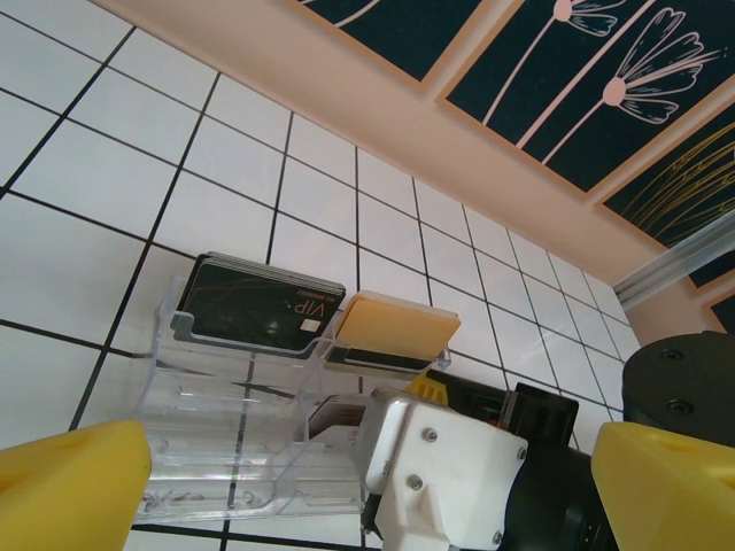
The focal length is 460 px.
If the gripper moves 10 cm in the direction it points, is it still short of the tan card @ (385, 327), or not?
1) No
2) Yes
2) Yes
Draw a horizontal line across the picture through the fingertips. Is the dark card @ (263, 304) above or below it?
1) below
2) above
2) above
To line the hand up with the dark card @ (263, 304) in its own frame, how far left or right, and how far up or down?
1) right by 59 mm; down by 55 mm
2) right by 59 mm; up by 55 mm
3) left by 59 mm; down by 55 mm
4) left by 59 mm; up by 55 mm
3) left by 59 mm; down by 55 mm
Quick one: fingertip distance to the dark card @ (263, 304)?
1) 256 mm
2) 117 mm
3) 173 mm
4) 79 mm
3) 173 mm
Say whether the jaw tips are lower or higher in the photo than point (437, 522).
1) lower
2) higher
2) higher
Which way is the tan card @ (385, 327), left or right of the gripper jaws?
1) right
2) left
1) right
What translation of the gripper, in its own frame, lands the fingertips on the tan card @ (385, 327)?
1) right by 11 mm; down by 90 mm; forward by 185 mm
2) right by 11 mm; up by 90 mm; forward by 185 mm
1) right by 11 mm; down by 90 mm; forward by 185 mm
